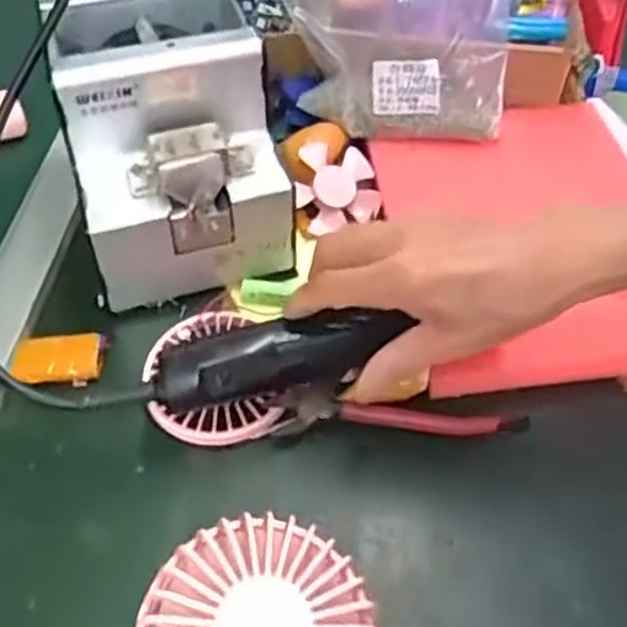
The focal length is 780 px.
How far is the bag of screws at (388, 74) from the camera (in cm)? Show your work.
Edges: (296, 27), (506, 63)
True size ~ 16.9 cm
Size in the image = sqrt((506 - 296)**2 + (63 - 27)**2) = 213 px
Depth = focal length * true size / size in the image = 780 * 16.9 / 213 = 61.9 cm
